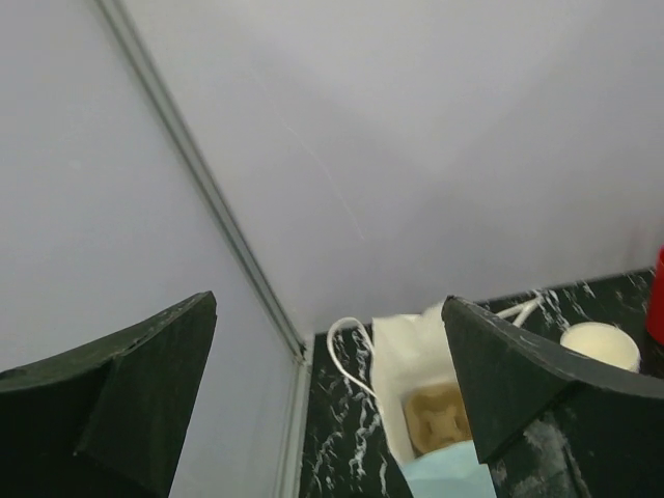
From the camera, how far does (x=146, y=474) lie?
0.098 meters

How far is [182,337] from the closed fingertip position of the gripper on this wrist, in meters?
0.053

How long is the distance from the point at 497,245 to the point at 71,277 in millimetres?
701

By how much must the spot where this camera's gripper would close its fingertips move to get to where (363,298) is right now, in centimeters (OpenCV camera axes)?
(6.8, 8.0, 73.7)

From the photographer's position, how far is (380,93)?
24.67 inches

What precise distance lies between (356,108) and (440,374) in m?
0.441

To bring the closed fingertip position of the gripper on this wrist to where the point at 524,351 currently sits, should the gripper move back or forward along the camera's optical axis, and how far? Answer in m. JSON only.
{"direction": "back", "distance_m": 0.059}

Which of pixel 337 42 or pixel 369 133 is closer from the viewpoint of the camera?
pixel 337 42

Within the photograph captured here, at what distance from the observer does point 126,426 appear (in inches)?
3.43

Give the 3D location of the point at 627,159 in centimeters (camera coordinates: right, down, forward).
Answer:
(49.4, -15.8, 67.3)

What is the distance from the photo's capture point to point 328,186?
72.4cm

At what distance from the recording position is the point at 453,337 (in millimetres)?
137

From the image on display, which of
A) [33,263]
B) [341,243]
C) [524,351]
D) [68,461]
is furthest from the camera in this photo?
[341,243]

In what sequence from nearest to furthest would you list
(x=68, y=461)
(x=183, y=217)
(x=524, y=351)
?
(x=68, y=461), (x=524, y=351), (x=183, y=217)

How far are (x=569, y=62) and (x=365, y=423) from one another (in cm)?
67.5

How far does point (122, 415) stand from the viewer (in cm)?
8.6

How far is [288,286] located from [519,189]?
491 millimetres

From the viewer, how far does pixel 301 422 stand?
0.781 meters

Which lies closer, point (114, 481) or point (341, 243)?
point (114, 481)

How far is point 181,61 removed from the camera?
609 mm

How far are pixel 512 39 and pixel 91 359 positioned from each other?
0.666 m

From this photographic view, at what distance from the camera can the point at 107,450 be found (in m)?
0.080

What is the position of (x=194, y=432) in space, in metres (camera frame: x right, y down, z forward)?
(-0.193, 0.249, 0.559)

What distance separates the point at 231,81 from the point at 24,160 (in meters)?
0.320

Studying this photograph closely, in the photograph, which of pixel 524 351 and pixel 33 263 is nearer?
pixel 524 351

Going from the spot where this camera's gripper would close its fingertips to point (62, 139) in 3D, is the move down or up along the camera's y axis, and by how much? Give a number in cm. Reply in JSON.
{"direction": "up", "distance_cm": 14.7}

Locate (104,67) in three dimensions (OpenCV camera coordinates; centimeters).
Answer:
(-30.8, -24.9, 53.8)
